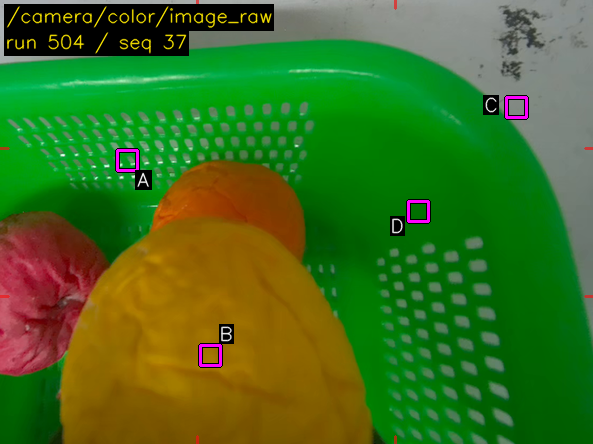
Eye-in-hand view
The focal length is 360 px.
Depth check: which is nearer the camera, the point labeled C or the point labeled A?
the point labeled A
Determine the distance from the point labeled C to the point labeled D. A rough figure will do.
128 millimetres
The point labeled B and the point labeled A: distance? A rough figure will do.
133 millimetres
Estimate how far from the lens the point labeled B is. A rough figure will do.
62 millimetres
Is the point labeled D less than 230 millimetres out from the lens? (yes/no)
yes
